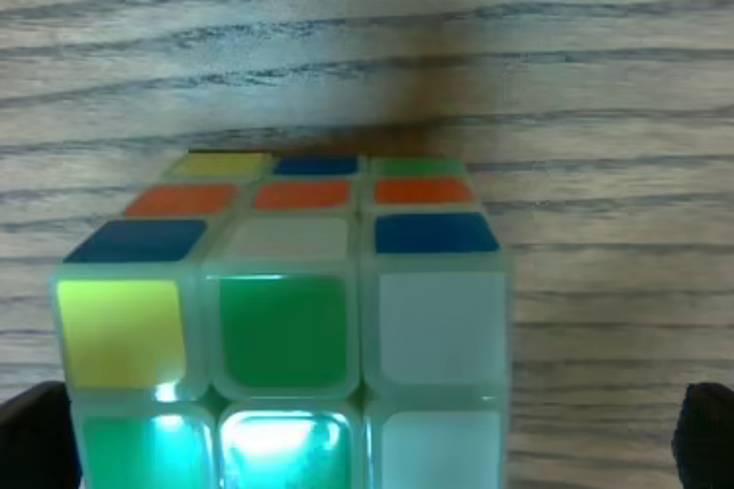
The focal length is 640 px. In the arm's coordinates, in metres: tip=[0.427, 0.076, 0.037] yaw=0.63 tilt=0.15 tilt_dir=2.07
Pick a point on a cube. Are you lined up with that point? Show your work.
Cube: pixel (291, 442)
Spot straight below the gripper: (369, 419)
Offset right in the image: about -0.010 m
Offset up in the image: about 0.005 m (measured in the arm's xy plane; from this camera angle, the point appears below the landing spot)
Image right, in the arm's axes = (cos(yaw), sin(yaw)) = (cos(0.63), sin(0.63)) = (0.808, 0.589)
Image up, in the arm's axes = (-sin(yaw), cos(yaw)) = (-0.589, 0.808)
Move = offset right * image right + offset up * image up = -0.010 * (0.808, 0.589) + 0.005 * (-0.589, 0.808) = (-0.011, -0.002) m
Target = tip + move = (0.427, 0.076) + (-0.011, -0.002) = (0.416, 0.074) m
Length of the move = sqrt((-0.011)^2 + (-0.002)^2) = 0.011 m
Lined up (within 0.02 m)? 0.011 < 0.02, so yes
